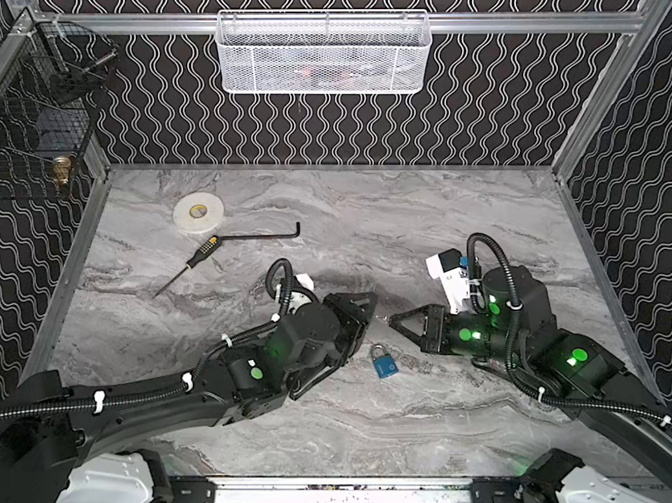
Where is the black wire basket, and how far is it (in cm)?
(28, 132), 95.1 cm
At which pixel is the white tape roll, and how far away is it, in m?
(199, 212), 1.132 m
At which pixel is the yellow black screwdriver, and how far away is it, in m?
(213, 242), 1.052 m
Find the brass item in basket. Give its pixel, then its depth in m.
(61, 162), 0.825 m
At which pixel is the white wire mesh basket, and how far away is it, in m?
(328, 52), 0.614 m
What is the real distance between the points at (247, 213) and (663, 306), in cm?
85.6
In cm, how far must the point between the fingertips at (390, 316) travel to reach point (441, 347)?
10.8
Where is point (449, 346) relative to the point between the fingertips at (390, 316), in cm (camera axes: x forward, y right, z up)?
-8.2, 6.6, -2.4
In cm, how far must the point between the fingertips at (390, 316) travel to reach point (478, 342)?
14.5
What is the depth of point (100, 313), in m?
0.972
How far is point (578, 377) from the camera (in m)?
0.521
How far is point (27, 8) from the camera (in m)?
0.900
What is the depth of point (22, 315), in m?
0.927
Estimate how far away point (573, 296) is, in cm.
99.7
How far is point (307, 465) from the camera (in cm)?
80.1
